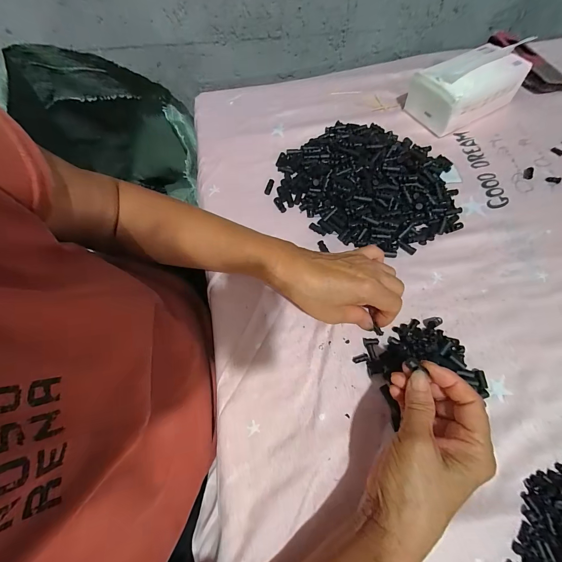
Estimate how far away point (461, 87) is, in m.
0.434
